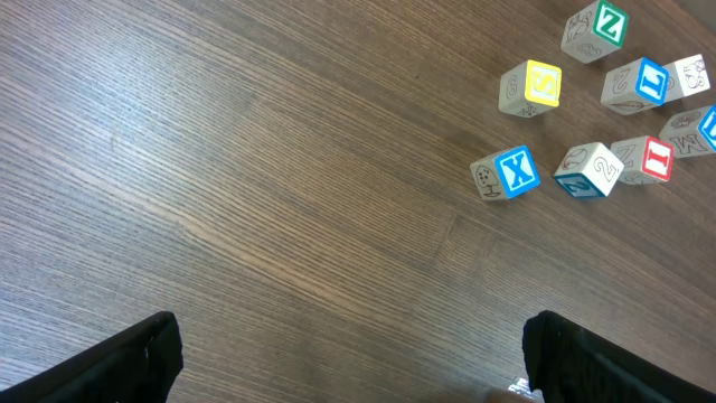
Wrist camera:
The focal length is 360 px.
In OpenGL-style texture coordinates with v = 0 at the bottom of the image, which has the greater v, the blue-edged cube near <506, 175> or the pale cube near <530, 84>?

the pale cube

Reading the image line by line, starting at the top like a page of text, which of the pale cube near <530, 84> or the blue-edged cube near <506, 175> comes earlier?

the pale cube

